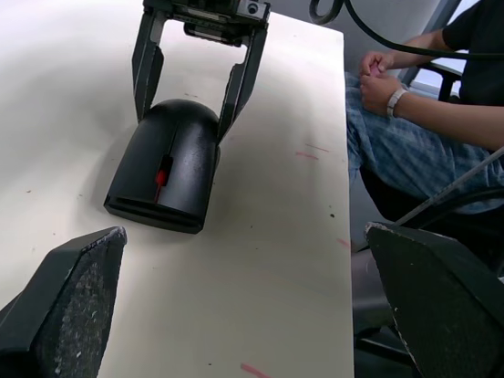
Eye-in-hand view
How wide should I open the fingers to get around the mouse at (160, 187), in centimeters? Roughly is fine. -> I'd put it at 6 cm.
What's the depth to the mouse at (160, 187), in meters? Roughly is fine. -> The camera is 0.20 m from the mouse at (160, 187).
